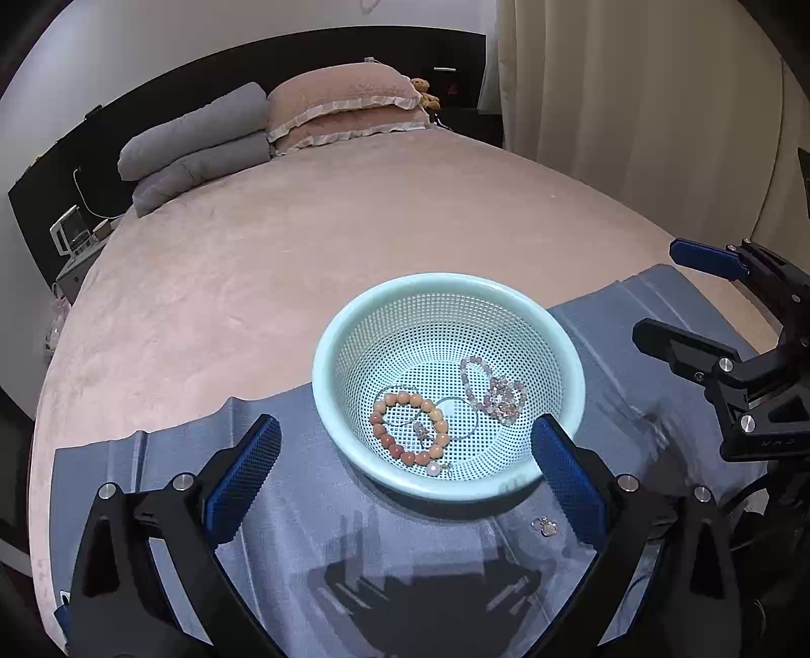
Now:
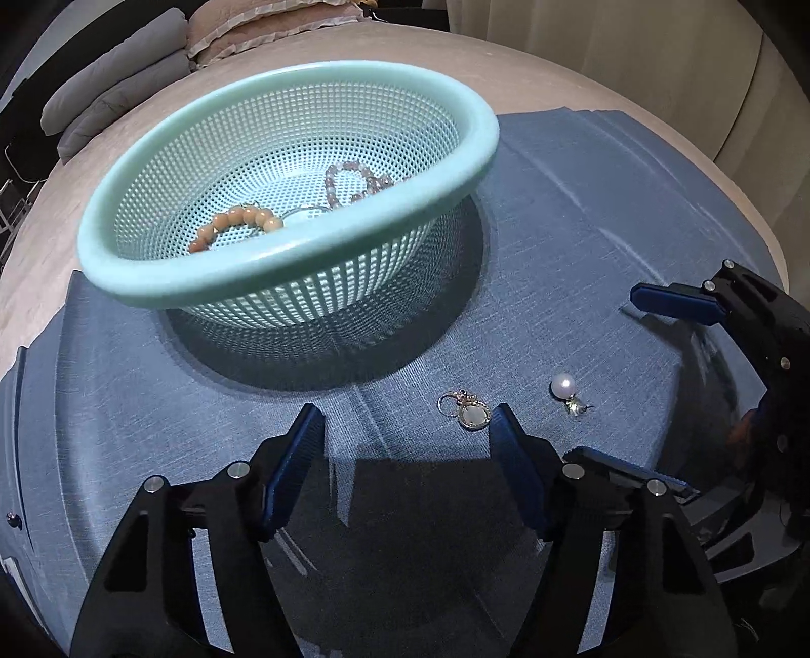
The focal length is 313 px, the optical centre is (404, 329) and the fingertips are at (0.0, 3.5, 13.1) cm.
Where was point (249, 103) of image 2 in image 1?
[412, 299]
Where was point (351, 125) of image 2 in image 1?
[475, 320]
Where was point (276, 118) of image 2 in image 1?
[426, 311]
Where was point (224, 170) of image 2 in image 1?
[382, 338]
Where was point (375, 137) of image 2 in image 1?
[490, 332]
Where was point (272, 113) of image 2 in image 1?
[425, 308]
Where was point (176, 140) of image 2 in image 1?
[365, 319]
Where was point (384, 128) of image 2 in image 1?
[498, 328]
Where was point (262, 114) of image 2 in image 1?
[418, 307]
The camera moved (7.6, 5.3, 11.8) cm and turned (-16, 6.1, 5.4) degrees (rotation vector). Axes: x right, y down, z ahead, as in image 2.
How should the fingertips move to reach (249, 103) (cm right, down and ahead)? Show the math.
Match in image 1: (412, 299)
Lens distortion: too large to triangulate
Estimated depth ≈ 15.8 cm
Right of the camera ≈ -11.0 cm
Down from the camera ≈ -16.1 cm
From the fingertips = (right, down, depth) - fingertips = (-11.0, -16.1, 15.8) - (0.0, 3.5, 13.1) = (-11.0, -19.6, 2.7) cm
Between the fingers? no
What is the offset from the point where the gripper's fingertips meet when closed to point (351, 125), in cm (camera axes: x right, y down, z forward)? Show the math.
Match in image 1: (475, 320)
Lens distortion: too large to triangulate
Estimated depth ≈ 18.5 cm
Right of the camera ≈ -3.7 cm
Down from the camera ≈ -14.5 cm
From the fingertips = (right, down, depth) - fingertips = (-3.7, -14.5, 18.5) - (0.0, 3.5, 13.1) = (-3.7, -18.0, 5.4) cm
Between the fingers? no
